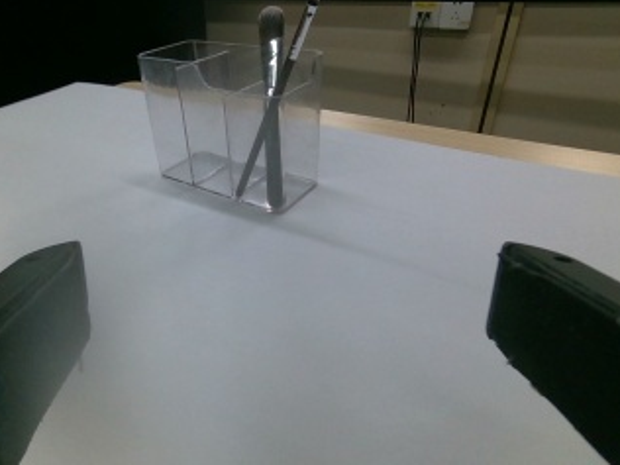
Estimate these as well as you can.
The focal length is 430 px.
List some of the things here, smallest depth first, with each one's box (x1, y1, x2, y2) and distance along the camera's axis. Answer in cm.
clear plastic organizer: [137, 39, 322, 212]; 29.9 cm
makeup brush: [259, 6, 284, 210]; 30.0 cm

